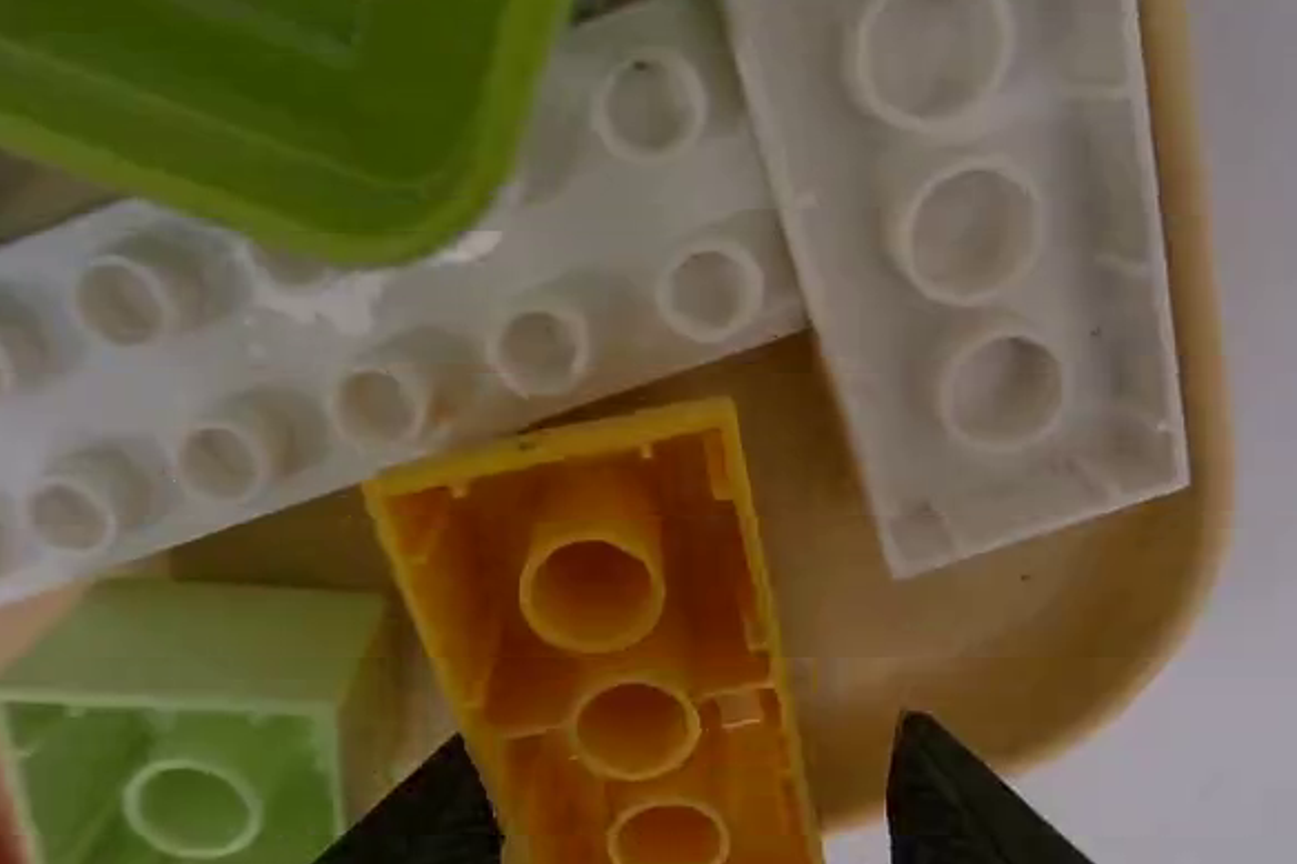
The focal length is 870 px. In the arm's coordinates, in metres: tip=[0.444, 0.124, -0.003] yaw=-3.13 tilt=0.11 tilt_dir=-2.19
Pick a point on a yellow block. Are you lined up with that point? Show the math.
Yellow block: at (727, 778)
Going straight down, the gripper lands at: (694, 767)
Gap right in the picture ≈ 0.003 m
Gap up in the picture ≈ -0.001 m
Picture right, in the arm's axes = (cos(yaw), sin(yaw)) = (cos(-3.13), sin(-3.13)) = (-1.000, -0.012)
Picture up, in the arm's axes = (-sin(yaw), cos(yaw)) = (0.012, -1.000)
Move = gap right × picture right + gap up × picture up = 0.003 × (-1.000, -0.012) + (-0.001) × (0.012, -1.000) = (-0.003, 0.001) m
Target = tip + move = (0.444, 0.124) + (-0.003, 0.001) = (0.441, 0.125) m
Distance to move = √((-0.003)² + 0.001²) = 0.003 m
Lined up (within 0.02 m)? 0.003 < 0.02, so yes
